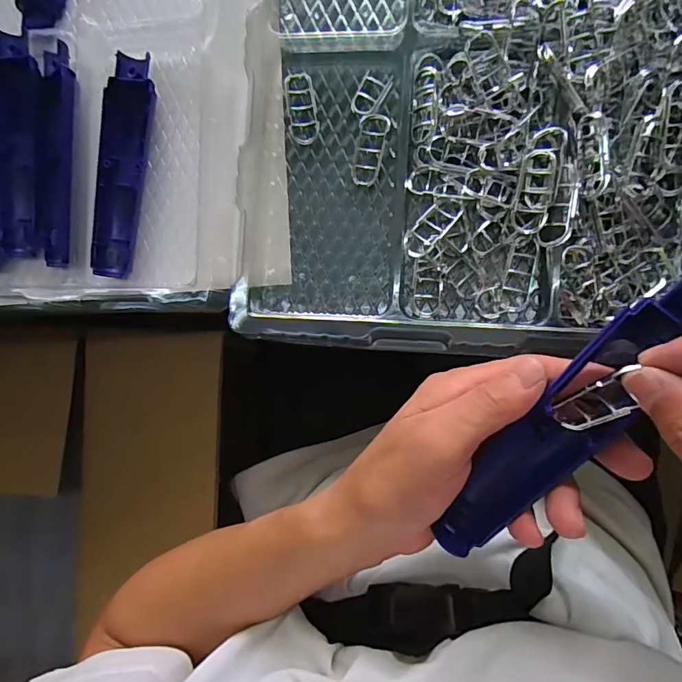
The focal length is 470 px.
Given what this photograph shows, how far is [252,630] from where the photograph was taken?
11.78 inches

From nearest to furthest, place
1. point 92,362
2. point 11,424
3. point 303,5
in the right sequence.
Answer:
point 303,5, point 92,362, point 11,424

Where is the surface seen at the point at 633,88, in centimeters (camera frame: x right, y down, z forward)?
(18.4, -15.8, 29.4)

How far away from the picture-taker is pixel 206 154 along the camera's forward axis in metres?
0.360

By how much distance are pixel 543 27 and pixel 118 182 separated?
0.325m

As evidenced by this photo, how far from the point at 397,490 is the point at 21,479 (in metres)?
1.026

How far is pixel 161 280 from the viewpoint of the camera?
37.1 centimetres

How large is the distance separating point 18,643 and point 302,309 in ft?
2.320

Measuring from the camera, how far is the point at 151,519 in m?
0.651

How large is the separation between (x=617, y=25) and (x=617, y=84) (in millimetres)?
33

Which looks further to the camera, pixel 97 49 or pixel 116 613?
pixel 97 49

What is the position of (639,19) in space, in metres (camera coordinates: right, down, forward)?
(0.184, -0.198, 0.288)

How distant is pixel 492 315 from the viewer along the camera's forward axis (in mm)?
330

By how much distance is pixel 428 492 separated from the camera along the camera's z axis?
0.218 meters

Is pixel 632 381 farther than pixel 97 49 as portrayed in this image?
No

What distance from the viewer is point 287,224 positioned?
36.0 centimetres

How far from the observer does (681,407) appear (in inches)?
7.06

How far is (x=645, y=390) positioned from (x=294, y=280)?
0.237 m

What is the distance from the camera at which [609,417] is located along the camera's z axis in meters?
0.220

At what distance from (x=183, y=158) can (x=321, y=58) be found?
0.132 m

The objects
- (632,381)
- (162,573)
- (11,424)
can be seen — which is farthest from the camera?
(11,424)

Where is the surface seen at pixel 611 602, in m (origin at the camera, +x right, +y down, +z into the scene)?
(0.183, 0.176, 0.315)

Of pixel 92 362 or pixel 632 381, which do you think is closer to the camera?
pixel 632 381
